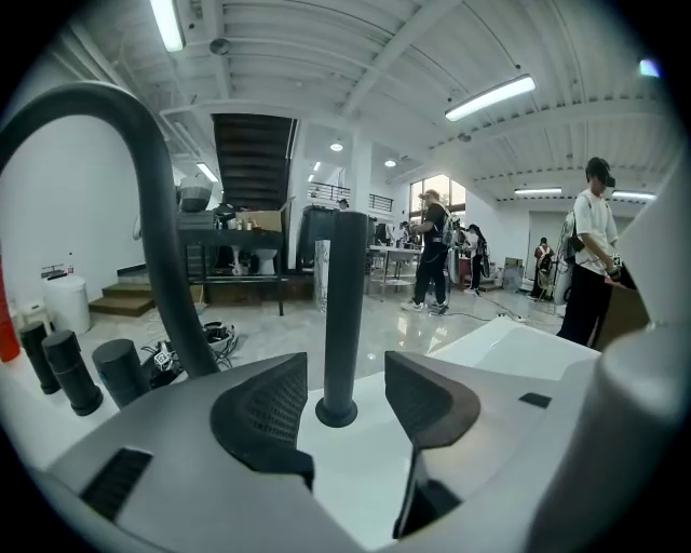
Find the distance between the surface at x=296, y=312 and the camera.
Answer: about 2.60 meters
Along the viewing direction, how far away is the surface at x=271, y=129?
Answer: about 3.00 meters
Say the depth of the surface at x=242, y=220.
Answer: about 2.50 meters
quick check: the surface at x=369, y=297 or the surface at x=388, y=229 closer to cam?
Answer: the surface at x=369, y=297
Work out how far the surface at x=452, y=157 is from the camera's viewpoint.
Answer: about 4.16 meters
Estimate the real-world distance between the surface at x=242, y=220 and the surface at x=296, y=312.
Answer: about 1.88 meters
